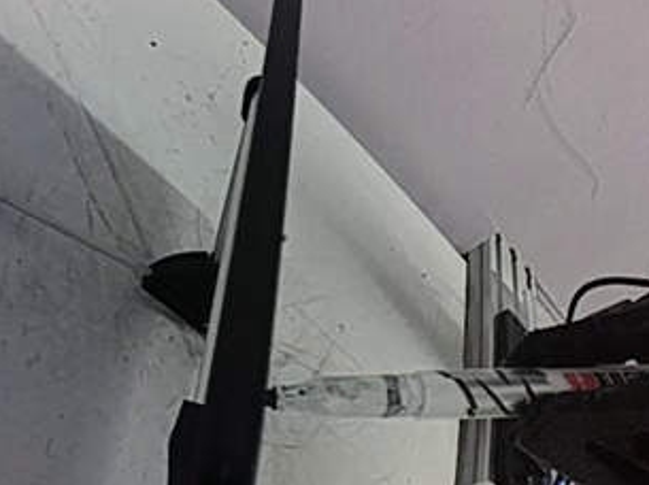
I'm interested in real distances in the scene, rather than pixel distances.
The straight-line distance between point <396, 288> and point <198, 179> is 19.1 cm.
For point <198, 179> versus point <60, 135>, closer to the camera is point <60, 135>.
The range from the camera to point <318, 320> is 45.2 cm.
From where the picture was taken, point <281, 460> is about 36.1 cm away.
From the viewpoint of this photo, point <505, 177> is 66.8 cm away.
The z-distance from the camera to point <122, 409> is 29.9 cm.
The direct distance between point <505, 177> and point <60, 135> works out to 43.6 cm.
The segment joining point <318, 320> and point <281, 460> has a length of 11.2 cm.
